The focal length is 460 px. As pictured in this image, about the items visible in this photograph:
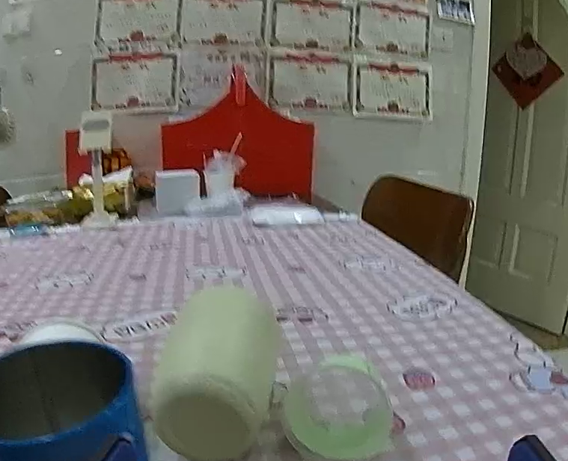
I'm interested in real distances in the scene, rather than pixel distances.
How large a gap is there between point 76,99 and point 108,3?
31.5cm

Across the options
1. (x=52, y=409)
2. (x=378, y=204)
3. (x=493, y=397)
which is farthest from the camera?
(x=378, y=204)

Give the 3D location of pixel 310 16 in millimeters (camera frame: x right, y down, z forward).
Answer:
(72, -681, 1354)

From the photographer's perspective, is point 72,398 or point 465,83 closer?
point 72,398

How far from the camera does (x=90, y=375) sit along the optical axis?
0.520 ft

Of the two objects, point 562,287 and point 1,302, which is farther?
point 562,287

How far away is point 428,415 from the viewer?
0.969 ft

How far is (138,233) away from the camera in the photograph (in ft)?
2.673

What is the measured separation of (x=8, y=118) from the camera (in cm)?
124.9

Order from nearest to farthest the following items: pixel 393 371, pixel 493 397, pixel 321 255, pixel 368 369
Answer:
pixel 368 369 → pixel 493 397 → pixel 393 371 → pixel 321 255

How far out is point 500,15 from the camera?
82.93 inches

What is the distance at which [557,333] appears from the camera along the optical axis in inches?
80.70

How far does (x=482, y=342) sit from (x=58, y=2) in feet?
4.791

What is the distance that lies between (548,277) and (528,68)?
3.570 ft

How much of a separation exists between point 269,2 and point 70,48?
0.616 metres

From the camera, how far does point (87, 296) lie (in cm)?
51.0

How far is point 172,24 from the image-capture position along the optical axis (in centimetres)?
128.8

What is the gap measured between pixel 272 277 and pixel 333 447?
1.109 feet

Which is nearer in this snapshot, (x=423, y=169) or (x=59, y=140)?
(x=59, y=140)

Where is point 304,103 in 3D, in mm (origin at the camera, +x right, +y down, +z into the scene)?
(60, -400, 1416)

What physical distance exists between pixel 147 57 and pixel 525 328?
2.134 metres

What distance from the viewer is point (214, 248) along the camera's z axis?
0.714 meters

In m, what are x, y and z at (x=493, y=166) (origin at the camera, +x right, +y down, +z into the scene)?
(1.104, -0.374, 2.296)
